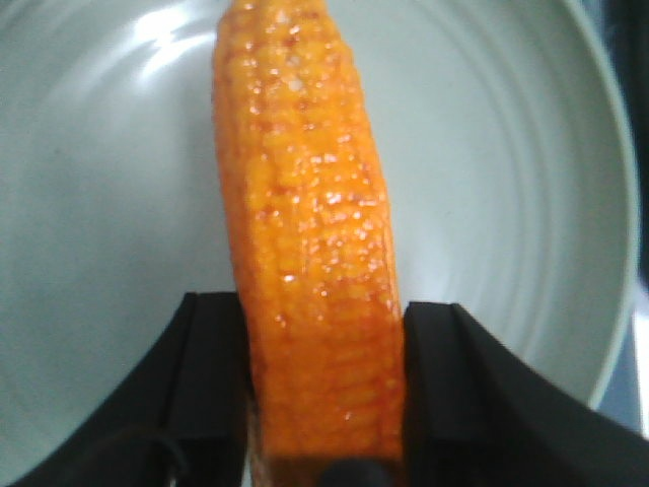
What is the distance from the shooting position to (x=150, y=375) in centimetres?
8.6

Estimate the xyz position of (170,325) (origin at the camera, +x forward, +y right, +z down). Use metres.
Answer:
(0.100, -0.031, 0.021)

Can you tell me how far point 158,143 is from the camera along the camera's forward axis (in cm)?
14.0

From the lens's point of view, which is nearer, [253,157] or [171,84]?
[253,157]

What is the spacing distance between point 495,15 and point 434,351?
0.101m

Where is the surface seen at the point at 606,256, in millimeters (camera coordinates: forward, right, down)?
(139, 78, 10)

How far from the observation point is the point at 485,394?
8.4cm

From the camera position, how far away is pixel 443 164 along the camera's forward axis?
15.3 cm

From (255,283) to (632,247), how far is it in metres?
0.105

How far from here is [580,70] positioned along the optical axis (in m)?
0.138

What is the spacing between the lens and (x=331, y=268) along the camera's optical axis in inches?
3.76

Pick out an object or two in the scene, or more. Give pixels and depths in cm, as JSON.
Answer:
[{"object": "plate", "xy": [507, 203], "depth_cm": 15.3}, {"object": "corn", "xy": [305, 203], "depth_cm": 9.5}]

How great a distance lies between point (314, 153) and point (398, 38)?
72mm

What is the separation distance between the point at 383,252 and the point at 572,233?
7.5 cm

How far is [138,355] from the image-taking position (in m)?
0.138

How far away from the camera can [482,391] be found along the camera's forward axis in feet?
0.280

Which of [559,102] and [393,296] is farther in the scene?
[559,102]

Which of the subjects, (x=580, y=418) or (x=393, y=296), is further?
(x=393, y=296)
